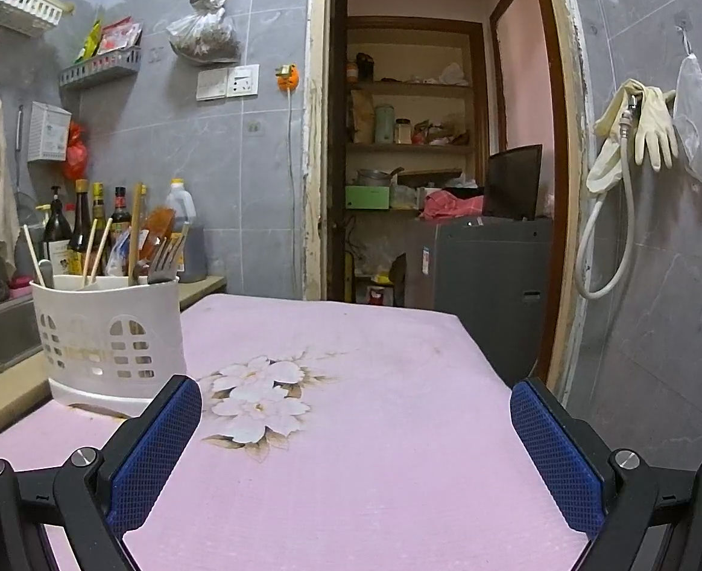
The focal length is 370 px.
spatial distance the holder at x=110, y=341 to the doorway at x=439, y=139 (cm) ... 210.9
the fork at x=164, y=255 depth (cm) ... 27.9
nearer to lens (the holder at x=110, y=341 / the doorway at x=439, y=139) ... holder
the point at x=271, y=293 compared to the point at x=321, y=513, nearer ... point at x=321, y=513
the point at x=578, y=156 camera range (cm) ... 81.3
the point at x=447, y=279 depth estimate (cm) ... 124.9
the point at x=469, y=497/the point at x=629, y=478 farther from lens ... point at x=469, y=497
